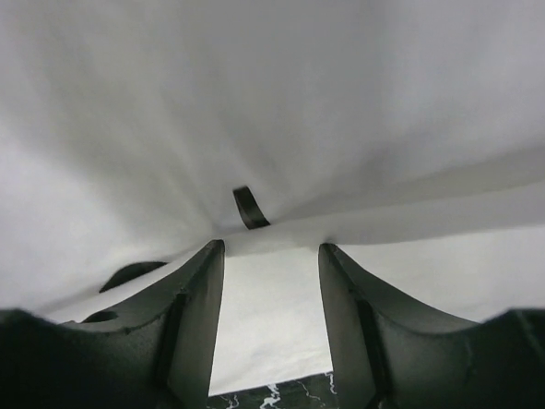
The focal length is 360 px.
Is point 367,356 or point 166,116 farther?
point 166,116

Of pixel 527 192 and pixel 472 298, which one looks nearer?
pixel 527 192

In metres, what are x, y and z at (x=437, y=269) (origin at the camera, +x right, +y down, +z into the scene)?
(0.077, 0.030, 0.168)

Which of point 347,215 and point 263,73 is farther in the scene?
point 347,215

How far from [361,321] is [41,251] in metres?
0.148

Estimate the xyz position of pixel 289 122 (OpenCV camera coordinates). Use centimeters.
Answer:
(0.6, -2.8, 12.2)

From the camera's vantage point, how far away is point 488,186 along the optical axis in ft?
0.453

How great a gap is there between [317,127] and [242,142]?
2.6cm

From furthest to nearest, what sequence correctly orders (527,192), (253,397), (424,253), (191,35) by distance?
(253,397), (424,253), (527,192), (191,35)

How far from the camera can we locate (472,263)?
166 millimetres

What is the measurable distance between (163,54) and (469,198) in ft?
0.406

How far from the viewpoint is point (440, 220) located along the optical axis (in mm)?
149

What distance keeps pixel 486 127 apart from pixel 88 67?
0.132 meters

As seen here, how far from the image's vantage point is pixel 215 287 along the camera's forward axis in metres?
0.127

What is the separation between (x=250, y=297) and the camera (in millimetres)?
181

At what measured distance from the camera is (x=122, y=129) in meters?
0.124

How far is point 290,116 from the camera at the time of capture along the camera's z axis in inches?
4.76

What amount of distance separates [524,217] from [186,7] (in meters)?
0.150

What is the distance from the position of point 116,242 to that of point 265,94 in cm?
9.3

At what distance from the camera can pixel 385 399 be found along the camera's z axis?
0.219ft

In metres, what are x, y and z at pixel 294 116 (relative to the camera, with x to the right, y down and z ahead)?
(0.007, -0.029, 0.121)

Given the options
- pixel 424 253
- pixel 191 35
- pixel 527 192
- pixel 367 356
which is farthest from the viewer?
pixel 424 253

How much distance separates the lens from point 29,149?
0.129 meters
